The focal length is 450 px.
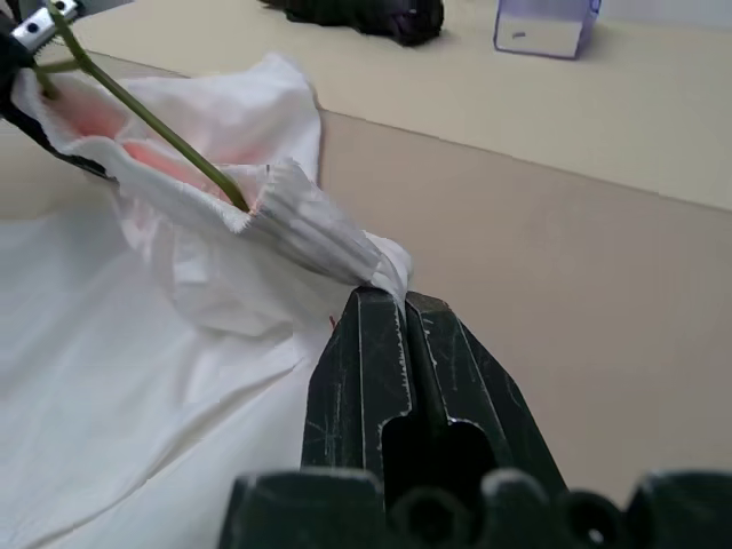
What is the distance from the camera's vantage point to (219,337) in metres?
0.20

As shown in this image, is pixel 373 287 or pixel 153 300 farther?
pixel 153 300

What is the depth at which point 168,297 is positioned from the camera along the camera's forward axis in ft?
0.74

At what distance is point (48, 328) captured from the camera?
9.62 inches

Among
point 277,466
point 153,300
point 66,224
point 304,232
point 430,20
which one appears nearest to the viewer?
point 304,232

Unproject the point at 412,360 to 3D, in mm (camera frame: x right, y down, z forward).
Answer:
(8, 13, 70)

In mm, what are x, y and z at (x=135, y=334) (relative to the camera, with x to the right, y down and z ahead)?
(-109, 28, 215)

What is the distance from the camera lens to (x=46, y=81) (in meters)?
0.23

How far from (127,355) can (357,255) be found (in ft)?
0.55

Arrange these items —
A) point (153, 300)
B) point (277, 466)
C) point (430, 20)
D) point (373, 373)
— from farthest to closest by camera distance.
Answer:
point (430, 20) > point (153, 300) > point (277, 466) > point (373, 373)

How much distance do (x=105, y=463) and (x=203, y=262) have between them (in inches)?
3.35

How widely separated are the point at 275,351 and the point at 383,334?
0.424 ft

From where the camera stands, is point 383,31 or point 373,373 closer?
point 373,373

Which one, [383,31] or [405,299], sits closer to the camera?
[405,299]

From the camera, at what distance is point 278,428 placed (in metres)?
0.17

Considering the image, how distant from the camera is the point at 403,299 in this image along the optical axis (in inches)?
3.21

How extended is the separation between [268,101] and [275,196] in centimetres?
29.0

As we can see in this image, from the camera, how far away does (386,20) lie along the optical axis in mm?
522

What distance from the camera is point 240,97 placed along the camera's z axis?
13.46 inches

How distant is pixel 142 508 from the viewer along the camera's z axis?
153 millimetres

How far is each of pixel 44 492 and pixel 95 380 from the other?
4.7cm

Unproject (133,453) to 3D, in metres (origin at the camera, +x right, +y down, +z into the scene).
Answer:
(-0.087, 0.068, 0.170)

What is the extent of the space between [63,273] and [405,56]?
420mm
